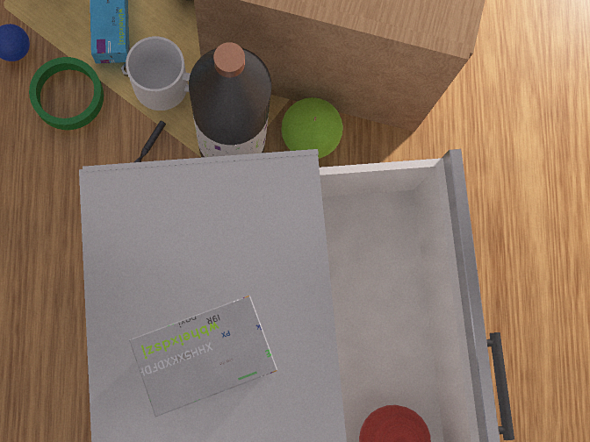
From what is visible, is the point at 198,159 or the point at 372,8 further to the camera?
the point at 372,8

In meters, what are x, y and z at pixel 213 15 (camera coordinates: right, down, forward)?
(-0.090, -0.228, 0.899)

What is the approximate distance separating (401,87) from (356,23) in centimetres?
14.1

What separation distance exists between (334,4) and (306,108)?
0.20 meters

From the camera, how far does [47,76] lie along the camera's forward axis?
108.1 cm

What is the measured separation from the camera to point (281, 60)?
3.213ft

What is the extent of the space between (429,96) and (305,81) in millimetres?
158

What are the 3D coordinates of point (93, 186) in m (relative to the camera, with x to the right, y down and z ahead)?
(-0.191, -0.033, 0.765)

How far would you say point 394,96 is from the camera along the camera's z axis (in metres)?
1.00

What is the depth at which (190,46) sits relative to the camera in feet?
3.64

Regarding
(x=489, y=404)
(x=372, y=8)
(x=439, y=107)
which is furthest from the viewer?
(x=439, y=107)

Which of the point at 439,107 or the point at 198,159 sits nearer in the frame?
the point at 198,159

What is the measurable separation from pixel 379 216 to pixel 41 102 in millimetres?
487

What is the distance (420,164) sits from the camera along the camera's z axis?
0.83 m

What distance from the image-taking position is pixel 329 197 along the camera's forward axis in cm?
92.6

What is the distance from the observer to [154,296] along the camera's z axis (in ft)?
2.46

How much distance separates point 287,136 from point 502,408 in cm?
42.7

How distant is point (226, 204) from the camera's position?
30.33 inches

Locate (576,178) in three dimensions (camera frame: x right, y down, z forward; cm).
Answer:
(38.0, -5.8, 111.3)

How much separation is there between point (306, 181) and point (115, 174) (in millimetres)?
182

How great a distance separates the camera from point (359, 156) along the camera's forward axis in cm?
109.7

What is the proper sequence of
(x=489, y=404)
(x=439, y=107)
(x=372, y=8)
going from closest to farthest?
(x=489, y=404) < (x=372, y=8) < (x=439, y=107)

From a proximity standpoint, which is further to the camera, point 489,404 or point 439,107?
point 439,107
